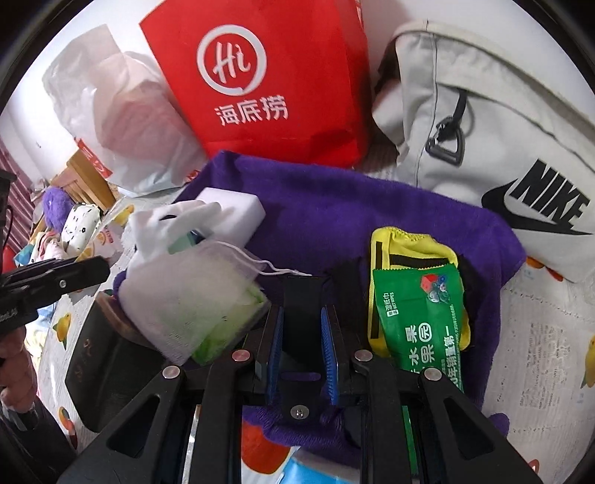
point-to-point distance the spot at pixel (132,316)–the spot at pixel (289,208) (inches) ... 7.1
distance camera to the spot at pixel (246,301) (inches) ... 6.2
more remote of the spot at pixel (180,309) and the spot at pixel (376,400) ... spot at pixel (180,309)
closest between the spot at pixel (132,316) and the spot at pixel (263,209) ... spot at pixel (132,316)
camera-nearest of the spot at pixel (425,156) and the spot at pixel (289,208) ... spot at pixel (425,156)
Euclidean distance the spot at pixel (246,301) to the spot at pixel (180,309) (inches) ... 2.0
